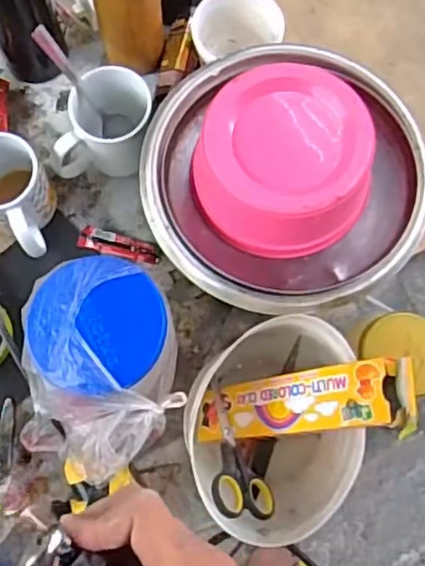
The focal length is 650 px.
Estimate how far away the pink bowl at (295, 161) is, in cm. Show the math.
Edge pixels: (284, 62), (284, 259)
True size ≈ 17.1 cm
Size in pixels = 259 - 62 = 197 px
Distance = focal length × true size / size in pixels = 650 × 17.1 / 197 = 56.4 cm
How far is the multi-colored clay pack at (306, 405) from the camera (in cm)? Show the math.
Edge pixels: (204, 399), (418, 397)
True size ≈ 17.9 cm
Size in pixels = √((418 - 204)² + (399 - 397)²) = 214 px
Distance = focal length × true size / size in pixels = 650 × 17.9 / 214 = 54.4 cm
